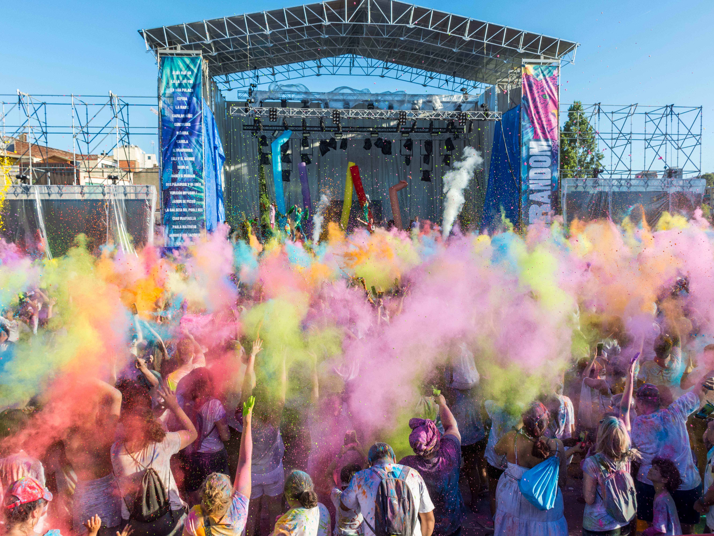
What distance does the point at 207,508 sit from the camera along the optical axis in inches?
87.7

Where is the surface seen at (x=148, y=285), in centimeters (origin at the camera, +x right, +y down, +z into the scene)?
(-327, 28, 759)

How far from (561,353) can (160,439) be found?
3.40 m

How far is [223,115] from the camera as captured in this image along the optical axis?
16.5 meters

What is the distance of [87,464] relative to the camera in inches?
109

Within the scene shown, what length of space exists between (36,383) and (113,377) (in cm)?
51

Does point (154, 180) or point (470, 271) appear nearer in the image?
point (470, 271)

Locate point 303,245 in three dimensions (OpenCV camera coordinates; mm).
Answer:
(-1340, -572, 12025)

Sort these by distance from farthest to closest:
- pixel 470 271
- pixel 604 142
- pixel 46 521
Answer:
pixel 604 142 > pixel 470 271 > pixel 46 521

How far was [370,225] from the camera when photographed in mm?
15541

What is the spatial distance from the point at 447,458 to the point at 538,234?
10.7 m

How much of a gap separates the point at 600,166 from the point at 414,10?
7446mm

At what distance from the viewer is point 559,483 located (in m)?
3.73

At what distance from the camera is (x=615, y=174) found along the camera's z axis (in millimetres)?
14840

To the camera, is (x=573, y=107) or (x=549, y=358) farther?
(x=573, y=107)

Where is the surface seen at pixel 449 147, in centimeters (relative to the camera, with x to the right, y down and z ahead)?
(309, -402, 1589)

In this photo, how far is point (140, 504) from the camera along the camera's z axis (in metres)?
2.67

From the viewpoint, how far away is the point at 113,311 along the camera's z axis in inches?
195

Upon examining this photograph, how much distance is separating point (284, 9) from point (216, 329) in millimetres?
11604

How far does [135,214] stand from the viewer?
13.4 meters

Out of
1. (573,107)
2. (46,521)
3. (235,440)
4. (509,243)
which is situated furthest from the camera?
(573,107)

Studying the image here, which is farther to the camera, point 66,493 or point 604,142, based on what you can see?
point 604,142

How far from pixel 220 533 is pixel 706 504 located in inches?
101
